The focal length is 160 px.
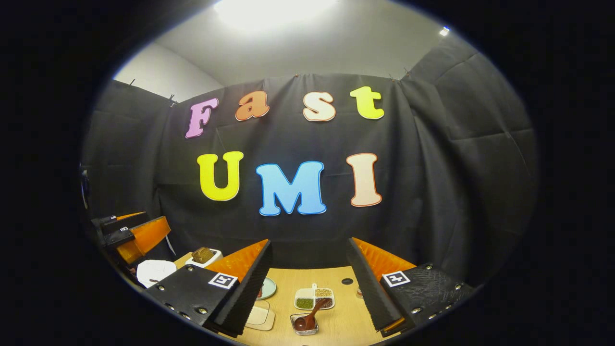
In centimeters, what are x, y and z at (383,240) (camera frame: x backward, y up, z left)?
(-76.3, -44.0, -43.6)

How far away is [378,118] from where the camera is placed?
0.875 m

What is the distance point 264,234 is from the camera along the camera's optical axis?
79.0cm

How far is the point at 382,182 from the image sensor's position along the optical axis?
0.803 meters

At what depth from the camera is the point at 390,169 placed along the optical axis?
80.9cm

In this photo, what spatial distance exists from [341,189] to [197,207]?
0.893 m

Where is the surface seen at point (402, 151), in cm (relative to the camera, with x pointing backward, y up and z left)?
(-80.0, 16.3, -56.2)

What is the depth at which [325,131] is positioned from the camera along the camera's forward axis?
862mm

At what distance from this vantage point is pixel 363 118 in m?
0.874

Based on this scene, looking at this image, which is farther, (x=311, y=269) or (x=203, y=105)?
(x=203, y=105)

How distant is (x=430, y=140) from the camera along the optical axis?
0.723 metres

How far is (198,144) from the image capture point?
81.3 cm

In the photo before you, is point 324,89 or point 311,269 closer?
point 311,269

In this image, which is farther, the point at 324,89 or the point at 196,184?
the point at 324,89

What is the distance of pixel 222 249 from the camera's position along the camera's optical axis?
76.1 centimetres

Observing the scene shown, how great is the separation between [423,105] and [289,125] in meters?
0.934

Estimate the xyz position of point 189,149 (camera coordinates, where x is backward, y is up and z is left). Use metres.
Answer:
(-0.805, 0.195, 0.808)

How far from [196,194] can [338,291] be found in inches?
39.09

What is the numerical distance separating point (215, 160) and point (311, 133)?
604 mm

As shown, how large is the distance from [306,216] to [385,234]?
48.0cm

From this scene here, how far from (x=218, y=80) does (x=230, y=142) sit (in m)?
1.707
